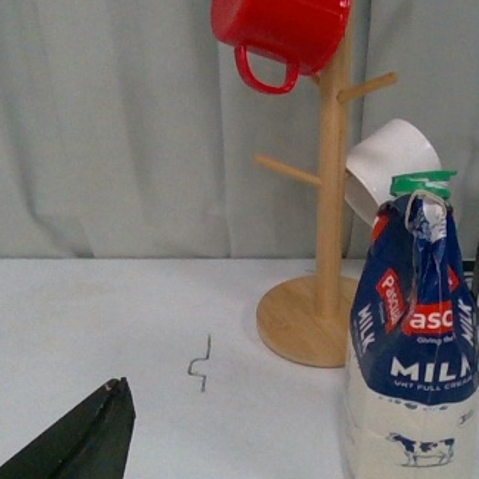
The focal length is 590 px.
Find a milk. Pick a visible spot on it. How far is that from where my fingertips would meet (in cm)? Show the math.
Where the fingertips would meet: pixel (361, 385), depth ≈ 10.2 cm
Milk: pixel (416, 357), depth ≈ 29.5 cm
Forward = object depth − fingertip depth = 29.5 − 10.2 = 19.3 cm
Right of the fingertips ≈ 4.4 cm
Down from the fingertips ≈ 2.7 cm
Total distance = √(forward² + right² + down²) = √(19.3² + 4.4² + 2.7²) = 20.0 cm
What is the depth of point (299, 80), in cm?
50.0
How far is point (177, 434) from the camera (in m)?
0.43
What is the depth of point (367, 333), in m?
0.33
